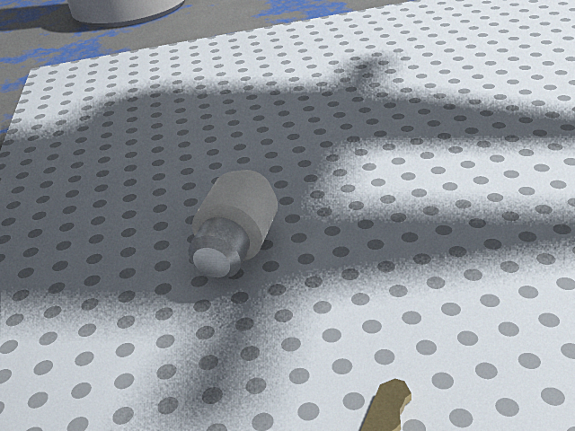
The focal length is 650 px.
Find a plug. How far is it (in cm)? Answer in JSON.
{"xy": [232, 223], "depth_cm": 19.2}
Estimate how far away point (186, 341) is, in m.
0.180
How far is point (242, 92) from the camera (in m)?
0.310
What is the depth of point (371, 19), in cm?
37.1
